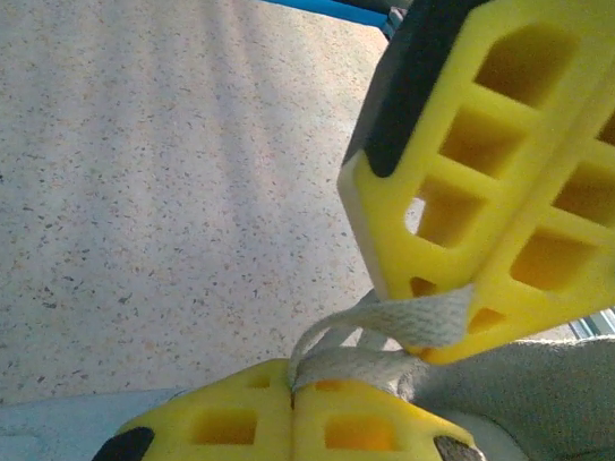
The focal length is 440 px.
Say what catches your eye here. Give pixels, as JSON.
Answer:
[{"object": "flat white lace", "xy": [401, 322]}]

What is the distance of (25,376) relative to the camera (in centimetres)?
17.6

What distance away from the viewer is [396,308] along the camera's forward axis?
0.068 m

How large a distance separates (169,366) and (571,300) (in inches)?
6.82

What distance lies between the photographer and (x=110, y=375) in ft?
0.617

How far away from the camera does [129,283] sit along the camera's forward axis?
219mm

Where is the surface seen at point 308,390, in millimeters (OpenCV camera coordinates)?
(0, 28, 77)

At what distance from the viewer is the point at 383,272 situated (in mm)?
74

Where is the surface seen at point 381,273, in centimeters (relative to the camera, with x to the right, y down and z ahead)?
(1.2, 0.7, 7.5)

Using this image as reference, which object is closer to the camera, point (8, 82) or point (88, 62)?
point (8, 82)

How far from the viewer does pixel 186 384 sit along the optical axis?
0.197 meters

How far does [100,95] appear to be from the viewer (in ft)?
0.989

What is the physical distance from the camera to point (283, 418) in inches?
2.67

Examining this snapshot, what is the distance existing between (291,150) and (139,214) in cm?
13.1

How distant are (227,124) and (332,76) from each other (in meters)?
0.152

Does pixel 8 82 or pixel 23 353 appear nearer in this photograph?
pixel 23 353

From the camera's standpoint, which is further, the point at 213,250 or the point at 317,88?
the point at 317,88

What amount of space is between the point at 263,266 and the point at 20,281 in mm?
122
